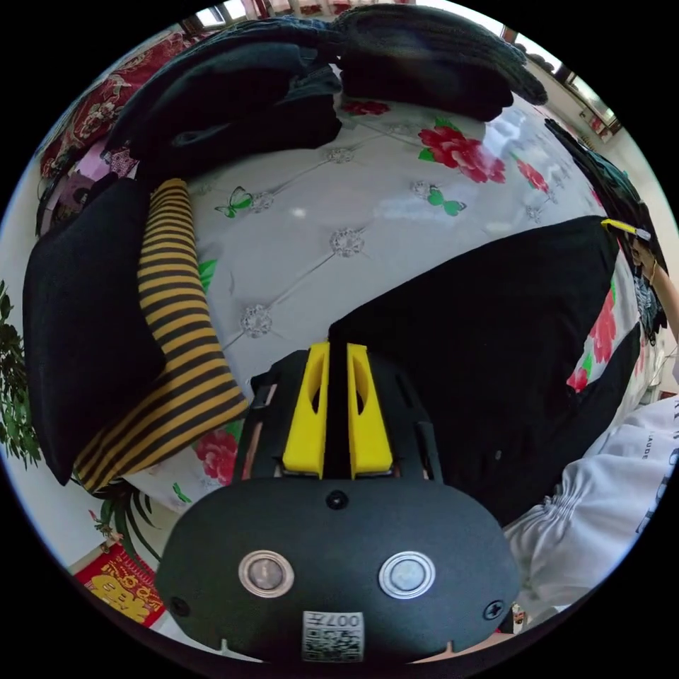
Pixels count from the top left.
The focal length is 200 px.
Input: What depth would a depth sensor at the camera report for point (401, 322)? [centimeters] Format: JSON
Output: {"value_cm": 23.2}
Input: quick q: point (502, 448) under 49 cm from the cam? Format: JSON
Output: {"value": true}
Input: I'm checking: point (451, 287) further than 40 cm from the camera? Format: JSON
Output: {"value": false}
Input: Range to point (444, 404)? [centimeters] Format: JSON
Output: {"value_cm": 22.7}
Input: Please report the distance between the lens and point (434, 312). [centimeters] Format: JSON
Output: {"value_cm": 23.0}
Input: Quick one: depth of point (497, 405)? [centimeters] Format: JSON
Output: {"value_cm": 21.9}
